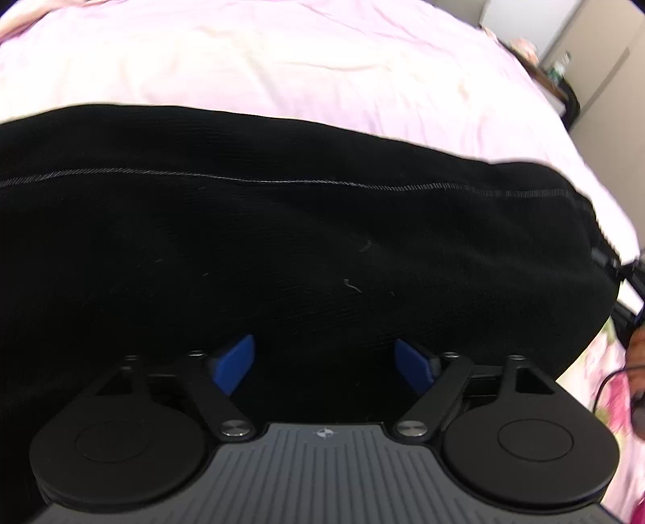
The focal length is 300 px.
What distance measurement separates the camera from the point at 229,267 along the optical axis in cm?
14.3

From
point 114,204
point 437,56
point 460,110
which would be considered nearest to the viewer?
point 114,204

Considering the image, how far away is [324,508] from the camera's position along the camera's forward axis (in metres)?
0.039

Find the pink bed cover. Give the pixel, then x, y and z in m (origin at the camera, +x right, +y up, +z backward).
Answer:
(282,61), at (-0.054, 0.267, -0.323)

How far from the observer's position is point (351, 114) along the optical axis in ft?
1.024

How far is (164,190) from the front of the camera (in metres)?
0.138

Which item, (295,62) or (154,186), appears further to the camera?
(295,62)

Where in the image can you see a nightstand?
(543, 78)

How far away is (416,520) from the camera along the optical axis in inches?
1.40

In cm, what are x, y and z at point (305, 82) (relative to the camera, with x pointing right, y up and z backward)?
(-2.3, 22.0, -31.2)

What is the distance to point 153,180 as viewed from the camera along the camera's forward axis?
0.137 meters

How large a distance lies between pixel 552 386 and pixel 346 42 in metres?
0.565

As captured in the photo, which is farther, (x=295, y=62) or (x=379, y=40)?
(x=379, y=40)

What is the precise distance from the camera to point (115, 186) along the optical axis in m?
0.130

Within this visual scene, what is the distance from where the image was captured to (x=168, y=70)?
25.1cm

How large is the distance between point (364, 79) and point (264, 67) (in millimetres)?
147

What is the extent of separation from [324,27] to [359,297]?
561mm

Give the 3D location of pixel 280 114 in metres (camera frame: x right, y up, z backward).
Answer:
(-0.043, 0.151, -0.270)

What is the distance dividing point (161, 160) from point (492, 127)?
0.502 metres
